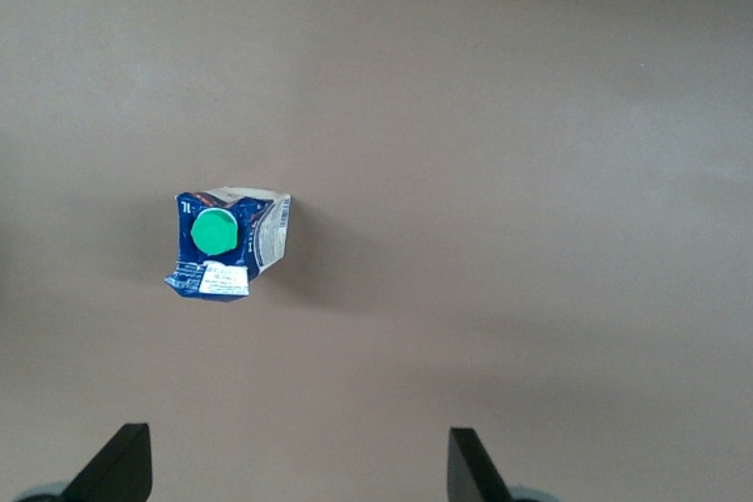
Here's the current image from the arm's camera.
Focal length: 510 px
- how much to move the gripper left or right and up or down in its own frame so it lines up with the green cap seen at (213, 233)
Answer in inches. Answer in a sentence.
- The sideways and vertical offset from the gripper's axis to the green cap seen at (213, 233) is 3.0 in left and 2.0 in up.
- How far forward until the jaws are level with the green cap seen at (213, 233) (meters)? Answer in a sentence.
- Measured along the approach axis, the fingertips are short of the green cap seen at (213, 233) by 0.211 m.
